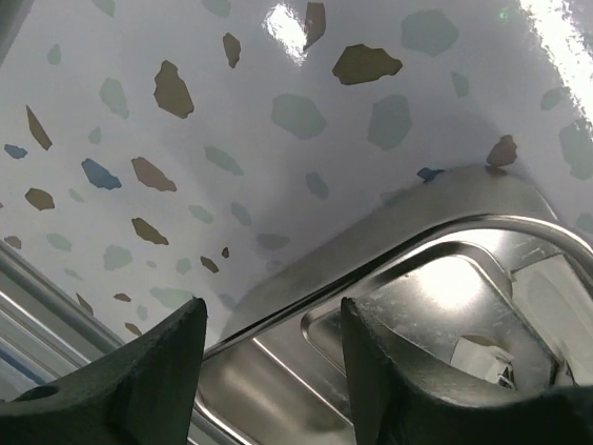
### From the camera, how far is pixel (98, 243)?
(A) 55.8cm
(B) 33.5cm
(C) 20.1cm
C

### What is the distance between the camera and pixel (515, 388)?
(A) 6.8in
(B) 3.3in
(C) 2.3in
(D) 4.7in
A

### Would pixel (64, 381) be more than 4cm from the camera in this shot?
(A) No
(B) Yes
B

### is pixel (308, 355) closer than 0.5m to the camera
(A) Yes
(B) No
A

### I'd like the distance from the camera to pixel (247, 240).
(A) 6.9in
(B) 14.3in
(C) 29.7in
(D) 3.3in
A

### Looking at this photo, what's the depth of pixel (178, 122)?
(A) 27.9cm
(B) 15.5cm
B

